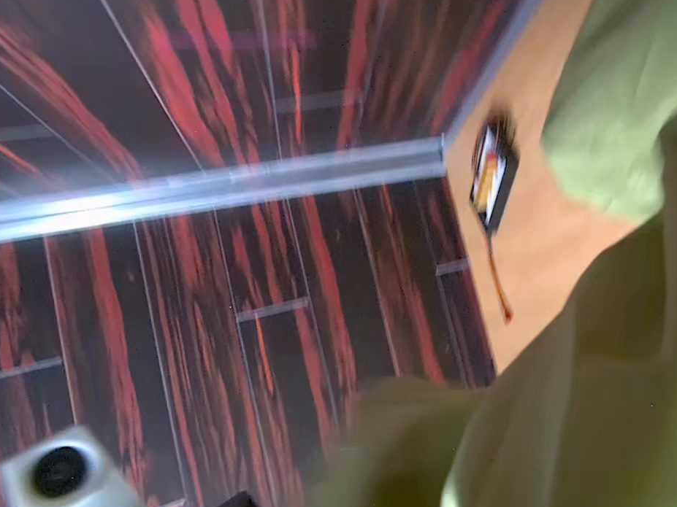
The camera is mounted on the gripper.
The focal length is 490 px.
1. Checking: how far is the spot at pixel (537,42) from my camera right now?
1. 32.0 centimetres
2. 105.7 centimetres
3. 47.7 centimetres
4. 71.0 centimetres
3
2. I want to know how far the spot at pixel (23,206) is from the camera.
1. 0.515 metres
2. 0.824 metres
2
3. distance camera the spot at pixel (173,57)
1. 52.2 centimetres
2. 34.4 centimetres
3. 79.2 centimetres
1
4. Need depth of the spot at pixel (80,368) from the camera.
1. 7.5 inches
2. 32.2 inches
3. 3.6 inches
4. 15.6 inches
2
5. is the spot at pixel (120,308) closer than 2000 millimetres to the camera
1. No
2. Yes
2
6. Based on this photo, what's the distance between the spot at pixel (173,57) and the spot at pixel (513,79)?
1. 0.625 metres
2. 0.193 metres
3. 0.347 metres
3
